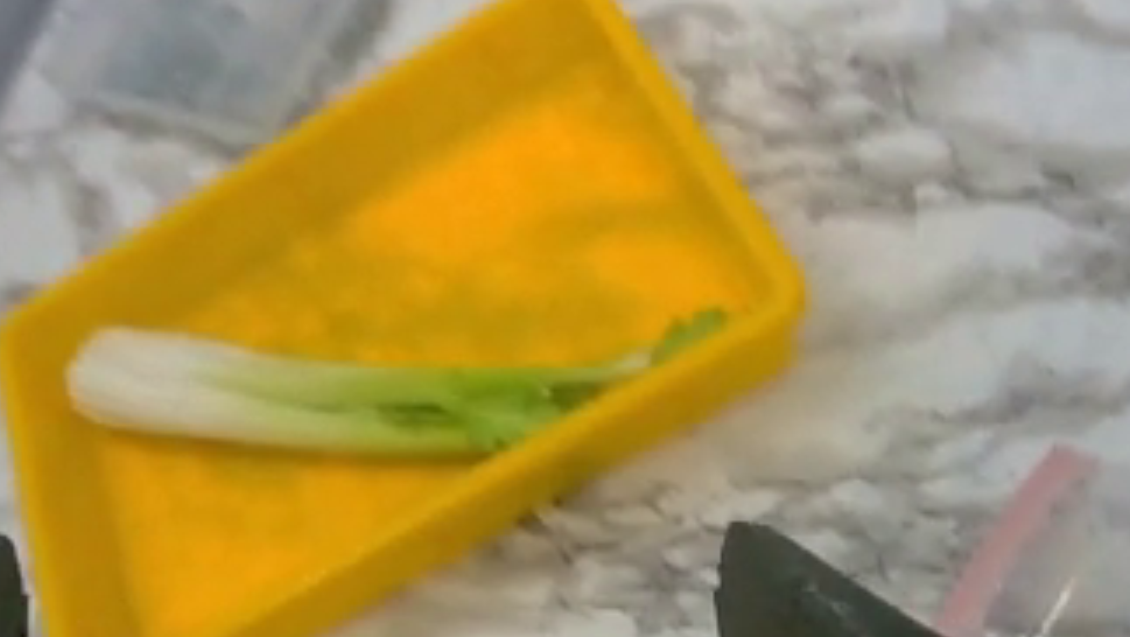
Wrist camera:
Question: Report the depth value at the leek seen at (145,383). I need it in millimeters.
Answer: 704 mm

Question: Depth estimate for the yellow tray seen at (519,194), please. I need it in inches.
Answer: 27.9 in

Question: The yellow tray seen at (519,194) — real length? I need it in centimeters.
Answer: 37.0 cm

